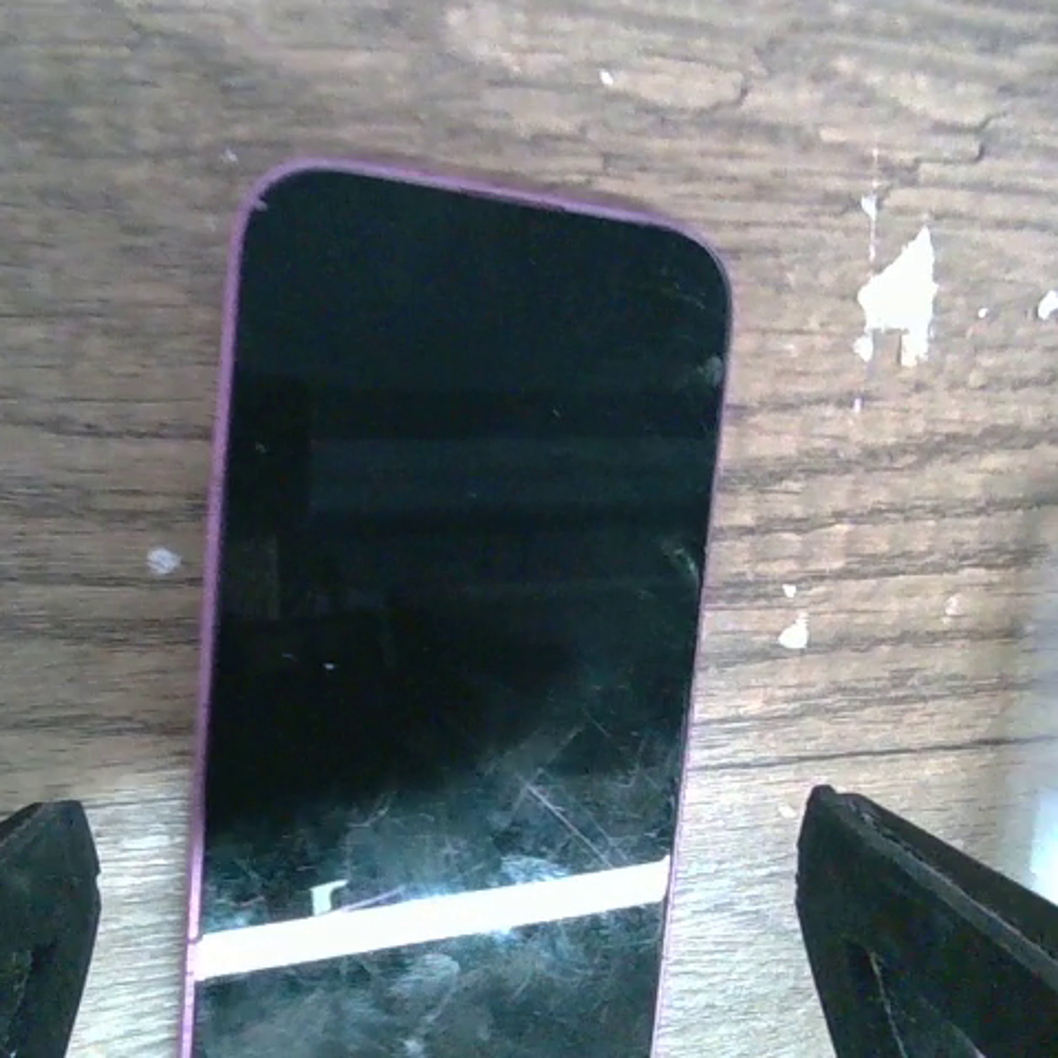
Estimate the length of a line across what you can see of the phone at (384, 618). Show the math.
Physical size ≈ 7.0 cm
Endpoints: (205, 604), (695, 643)
Size in pixels = √((695 − 205)² + (643 − 604)²) = 492 px
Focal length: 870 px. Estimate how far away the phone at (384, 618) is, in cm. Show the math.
Distance = focal length × physical size ÷ size in pixels = 870 × 7.0 ÷ 492 = 12.4 cm
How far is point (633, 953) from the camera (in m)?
0.13
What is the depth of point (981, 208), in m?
0.14
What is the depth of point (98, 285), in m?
0.11
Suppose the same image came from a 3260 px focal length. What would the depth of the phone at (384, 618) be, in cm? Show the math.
Distance = focal length × physical size ÷ size in pixels = 3260 × 7.0 ÷ 492 = 46.4 cm
